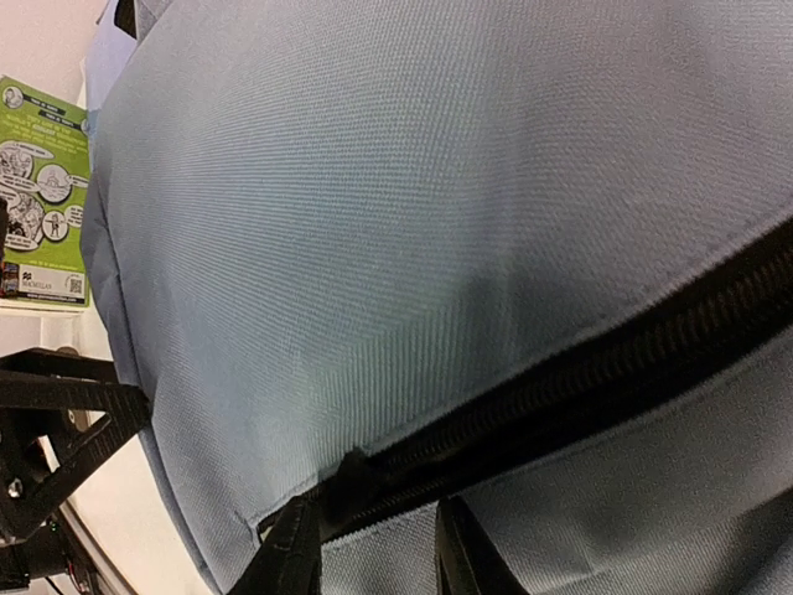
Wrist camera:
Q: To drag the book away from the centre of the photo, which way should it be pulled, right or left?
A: left
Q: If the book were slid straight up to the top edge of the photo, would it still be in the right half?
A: no
